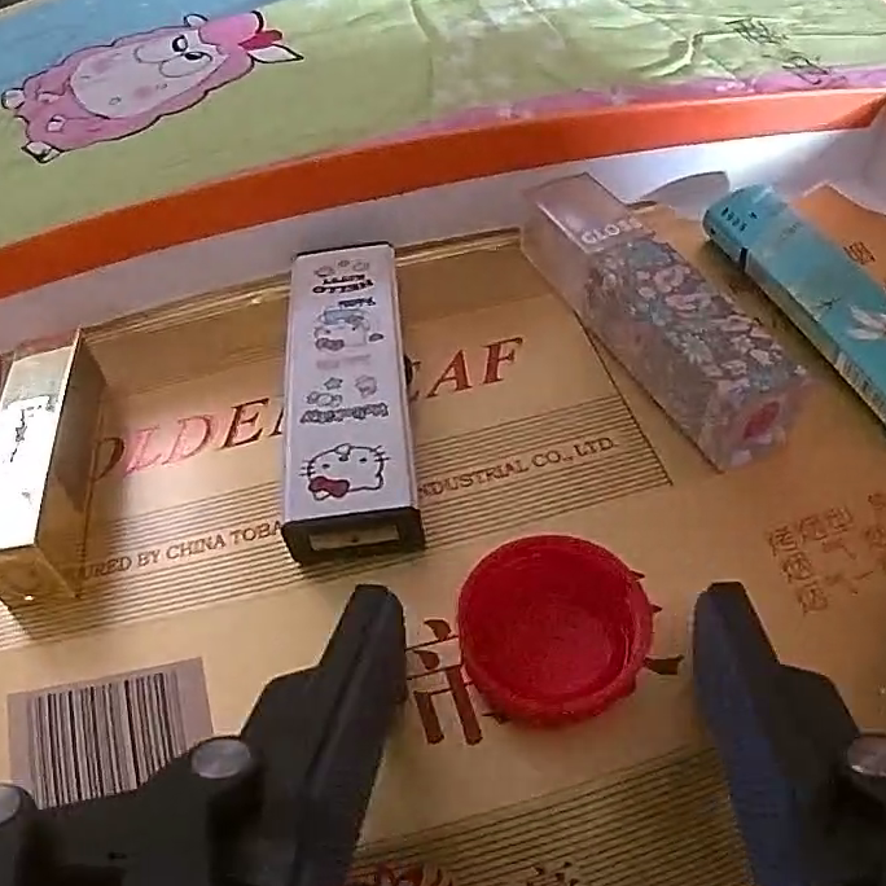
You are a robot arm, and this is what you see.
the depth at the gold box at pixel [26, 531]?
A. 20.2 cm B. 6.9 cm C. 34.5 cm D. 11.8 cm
D

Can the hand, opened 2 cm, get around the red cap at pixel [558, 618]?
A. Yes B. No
B

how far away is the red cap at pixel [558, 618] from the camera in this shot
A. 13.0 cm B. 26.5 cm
A

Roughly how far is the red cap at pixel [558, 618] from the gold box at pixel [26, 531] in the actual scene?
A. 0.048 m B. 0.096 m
B

